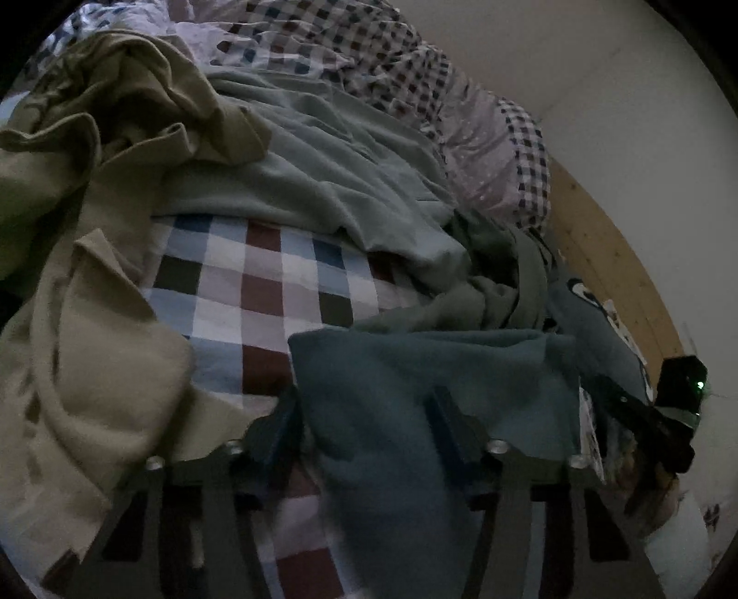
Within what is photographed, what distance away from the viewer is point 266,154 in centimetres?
18.4

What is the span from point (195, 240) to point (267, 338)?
73mm

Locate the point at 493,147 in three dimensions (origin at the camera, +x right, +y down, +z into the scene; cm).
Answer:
(34.4, -45.5, 59.3)

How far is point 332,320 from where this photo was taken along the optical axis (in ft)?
0.560

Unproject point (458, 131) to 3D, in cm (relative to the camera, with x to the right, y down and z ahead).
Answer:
(24.9, -49.5, 59.4)

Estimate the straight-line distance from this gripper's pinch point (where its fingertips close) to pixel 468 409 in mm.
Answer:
57

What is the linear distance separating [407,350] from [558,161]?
1.416 metres

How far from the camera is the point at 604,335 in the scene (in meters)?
0.544

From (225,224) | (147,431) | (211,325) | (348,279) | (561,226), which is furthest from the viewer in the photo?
(561,226)

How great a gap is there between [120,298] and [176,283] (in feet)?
0.134

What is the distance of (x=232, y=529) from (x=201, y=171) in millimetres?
198

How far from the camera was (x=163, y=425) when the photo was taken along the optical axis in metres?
0.074

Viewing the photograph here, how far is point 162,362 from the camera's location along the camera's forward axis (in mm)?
79

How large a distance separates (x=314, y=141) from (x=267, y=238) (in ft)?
0.480

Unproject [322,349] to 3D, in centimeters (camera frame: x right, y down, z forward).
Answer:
(-1.7, 1.2, 11.7)

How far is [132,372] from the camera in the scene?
0.224 ft

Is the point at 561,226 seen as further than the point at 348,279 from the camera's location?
Yes

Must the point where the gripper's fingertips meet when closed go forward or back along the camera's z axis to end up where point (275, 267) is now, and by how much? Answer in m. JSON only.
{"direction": "forward", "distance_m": 0.034}

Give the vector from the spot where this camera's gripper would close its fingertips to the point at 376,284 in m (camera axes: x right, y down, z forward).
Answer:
(0.010, -0.061, 0.085)

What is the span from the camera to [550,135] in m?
0.963

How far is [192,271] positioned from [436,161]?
509mm

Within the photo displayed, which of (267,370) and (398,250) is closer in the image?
(267,370)

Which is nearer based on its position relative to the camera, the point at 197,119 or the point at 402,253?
the point at 197,119

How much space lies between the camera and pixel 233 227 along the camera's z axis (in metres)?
0.160

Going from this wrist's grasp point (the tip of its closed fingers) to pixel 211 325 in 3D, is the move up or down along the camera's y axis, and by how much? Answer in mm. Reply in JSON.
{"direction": "up", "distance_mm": 32}

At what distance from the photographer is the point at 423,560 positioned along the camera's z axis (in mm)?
81

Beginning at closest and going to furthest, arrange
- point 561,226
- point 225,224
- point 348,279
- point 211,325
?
point 211,325
point 225,224
point 348,279
point 561,226
